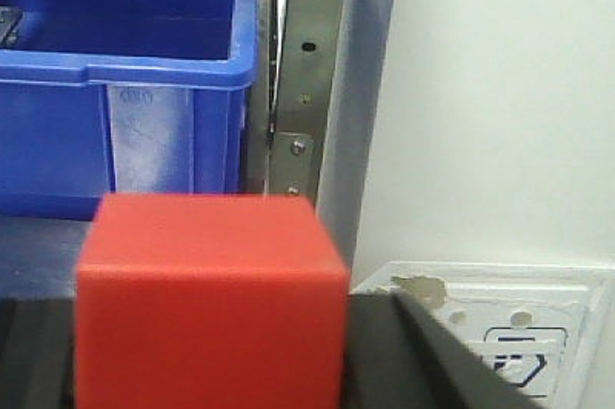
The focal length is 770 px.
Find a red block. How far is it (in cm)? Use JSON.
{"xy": [211, 297], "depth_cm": 8.8}
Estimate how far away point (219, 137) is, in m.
0.57
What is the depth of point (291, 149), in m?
0.71
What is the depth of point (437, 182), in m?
0.81
